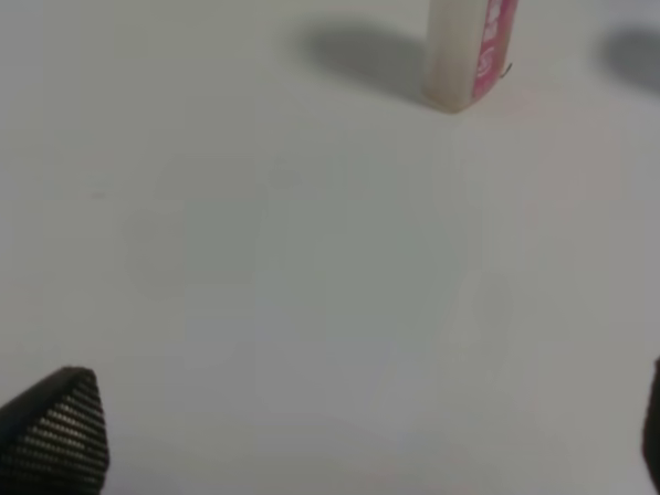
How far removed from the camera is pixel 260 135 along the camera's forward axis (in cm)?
46.9

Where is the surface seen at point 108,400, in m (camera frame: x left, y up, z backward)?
(0.112, -0.078, -0.343)

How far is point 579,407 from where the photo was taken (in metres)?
0.33

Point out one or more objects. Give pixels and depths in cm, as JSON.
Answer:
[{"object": "bottle", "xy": [470, 44], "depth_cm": 42.7}]

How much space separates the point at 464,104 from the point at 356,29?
0.425ft

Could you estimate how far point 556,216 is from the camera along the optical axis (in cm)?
40.9

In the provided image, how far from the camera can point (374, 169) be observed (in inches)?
17.41

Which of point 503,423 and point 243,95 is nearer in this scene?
point 503,423

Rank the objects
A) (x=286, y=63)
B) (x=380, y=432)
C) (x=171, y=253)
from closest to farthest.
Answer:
1. (x=380, y=432)
2. (x=171, y=253)
3. (x=286, y=63)

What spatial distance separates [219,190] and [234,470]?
18.8 centimetres

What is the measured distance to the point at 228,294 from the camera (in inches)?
15.05

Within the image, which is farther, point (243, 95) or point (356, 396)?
point (243, 95)

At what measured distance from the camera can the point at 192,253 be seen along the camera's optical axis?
403 mm

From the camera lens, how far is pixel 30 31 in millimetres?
569

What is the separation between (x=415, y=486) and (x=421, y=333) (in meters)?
0.08

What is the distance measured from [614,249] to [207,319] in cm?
23.5

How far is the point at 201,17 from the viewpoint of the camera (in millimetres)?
570

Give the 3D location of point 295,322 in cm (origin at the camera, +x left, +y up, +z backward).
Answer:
(1.9, -4.1, -36.8)
